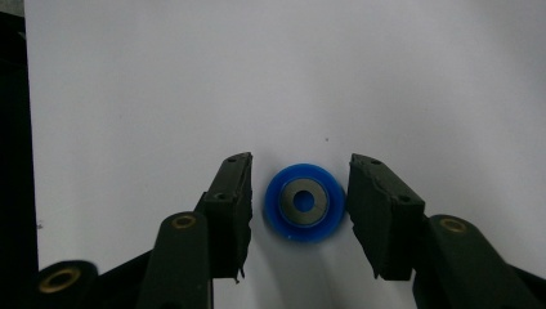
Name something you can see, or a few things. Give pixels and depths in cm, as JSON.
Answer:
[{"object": "disc", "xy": [304, 201], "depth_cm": 10.8}]

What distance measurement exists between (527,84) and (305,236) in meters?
0.117

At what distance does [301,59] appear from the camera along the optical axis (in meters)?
0.136

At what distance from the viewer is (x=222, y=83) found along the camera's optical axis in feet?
0.448

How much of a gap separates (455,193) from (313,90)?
0.073 metres

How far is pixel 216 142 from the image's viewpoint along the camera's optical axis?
12.8 centimetres

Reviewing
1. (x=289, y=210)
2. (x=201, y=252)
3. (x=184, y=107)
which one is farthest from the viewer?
(x=184, y=107)

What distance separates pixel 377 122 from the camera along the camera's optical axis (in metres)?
0.122

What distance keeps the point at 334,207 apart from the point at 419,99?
63 millimetres

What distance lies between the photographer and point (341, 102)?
0.127 meters

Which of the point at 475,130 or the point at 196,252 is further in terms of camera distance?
the point at 475,130

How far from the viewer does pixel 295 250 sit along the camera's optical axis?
0.110 metres

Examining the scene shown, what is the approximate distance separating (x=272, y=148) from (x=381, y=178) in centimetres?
5.9

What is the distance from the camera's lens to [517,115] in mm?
117

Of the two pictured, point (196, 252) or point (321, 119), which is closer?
point (196, 252)

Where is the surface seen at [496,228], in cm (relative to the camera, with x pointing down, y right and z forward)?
(2.8, 8.5, 10.5)

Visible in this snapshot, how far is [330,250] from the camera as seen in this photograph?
0.108 m

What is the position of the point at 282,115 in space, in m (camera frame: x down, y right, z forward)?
(-0.018, 0.005, 0.128)
